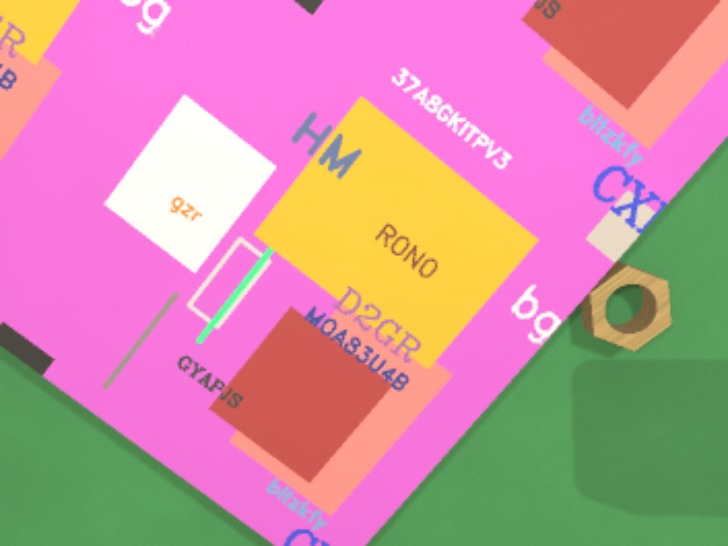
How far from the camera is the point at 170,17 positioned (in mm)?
212

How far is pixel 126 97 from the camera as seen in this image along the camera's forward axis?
0.214 metres

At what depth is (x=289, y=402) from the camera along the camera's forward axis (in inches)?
9.06

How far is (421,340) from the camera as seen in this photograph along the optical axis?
229mm

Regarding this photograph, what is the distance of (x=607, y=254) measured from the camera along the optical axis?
22.7 centimetres

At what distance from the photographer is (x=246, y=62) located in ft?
0.703

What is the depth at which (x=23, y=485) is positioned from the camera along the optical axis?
0.799 feet

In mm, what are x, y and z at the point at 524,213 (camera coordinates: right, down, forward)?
(39, -14, 224)

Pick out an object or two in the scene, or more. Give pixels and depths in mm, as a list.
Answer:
- nut (642, 322): 238 mm
- book (364, 77): 216 mm

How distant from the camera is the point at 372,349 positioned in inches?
9.00
